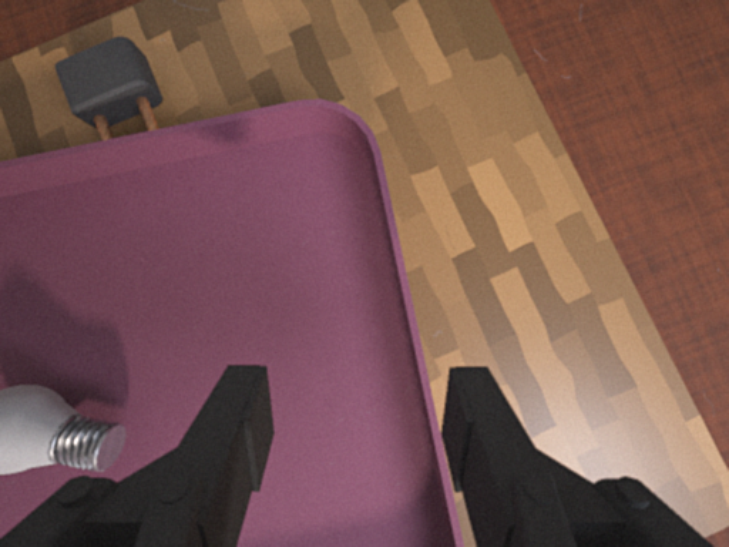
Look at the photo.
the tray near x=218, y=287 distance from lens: 16 cm
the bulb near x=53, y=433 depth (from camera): 13 cm
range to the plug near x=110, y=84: 15 cm
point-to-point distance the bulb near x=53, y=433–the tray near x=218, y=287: 7 cm
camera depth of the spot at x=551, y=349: 16 cm
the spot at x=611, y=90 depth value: 17 cm
